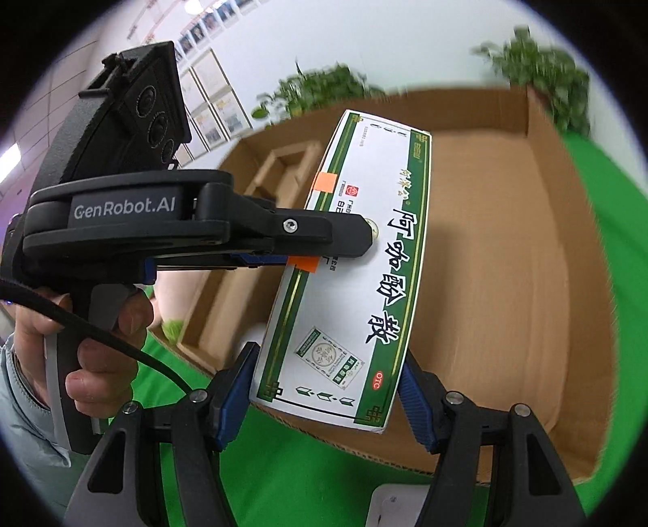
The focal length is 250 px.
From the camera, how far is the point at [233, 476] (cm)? around 16.3cm
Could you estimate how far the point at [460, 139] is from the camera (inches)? around 9.7in
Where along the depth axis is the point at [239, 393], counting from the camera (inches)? around 3.3in
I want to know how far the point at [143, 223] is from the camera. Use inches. around 1.9in
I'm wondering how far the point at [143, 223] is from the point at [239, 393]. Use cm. around 6.9cm
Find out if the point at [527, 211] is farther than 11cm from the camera yep
